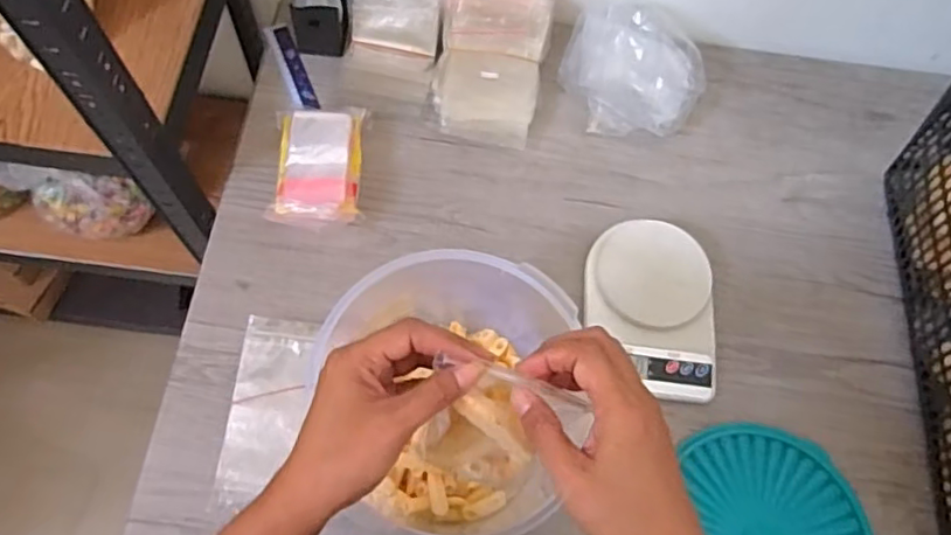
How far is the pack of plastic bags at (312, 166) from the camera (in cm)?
74.0
